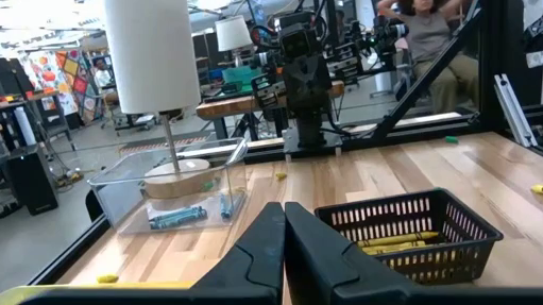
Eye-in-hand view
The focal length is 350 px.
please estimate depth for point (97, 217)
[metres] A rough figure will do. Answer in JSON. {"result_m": 0.6}
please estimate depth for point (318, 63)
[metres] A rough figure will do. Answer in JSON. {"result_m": 0.6}
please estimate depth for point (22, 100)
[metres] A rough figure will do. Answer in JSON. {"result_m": 4.1}
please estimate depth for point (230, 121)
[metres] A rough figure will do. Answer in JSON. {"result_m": 2.3}
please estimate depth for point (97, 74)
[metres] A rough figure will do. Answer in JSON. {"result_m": 5.0}
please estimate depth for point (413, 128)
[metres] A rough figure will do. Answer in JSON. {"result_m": 0.8}
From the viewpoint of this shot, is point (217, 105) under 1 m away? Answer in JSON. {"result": false}
